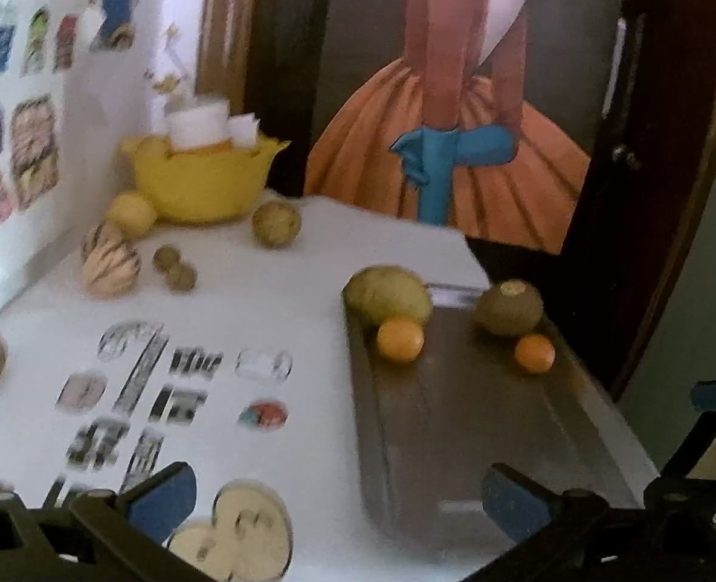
Find the distance between the bench seen at <274, 260> and the camera. [cm]

47.9 cm

which of the surface at <648, 347> and the surface at <334, 545> does the camera see from farther away

the surface at <648, 347>

Is the surface at <104, 423> less than 34 cm away from where the picture was taken? Answer yes or no.

yes

Relative to the surface at <202, 411>, how far back does the surface at <144, 222> sit? [cm]

20.9 cm

What's the depth of the surface at <643, 89> in this frame? [cm]

78.4 cm

What's the z-distance of the surface at <581, 127> from the camera? [cm]

84.7 cm

I need the actual distance from the bench seen at <274, 260> to the surface at <648, 347>, not the on-screen one. [cm]

78.3 cm

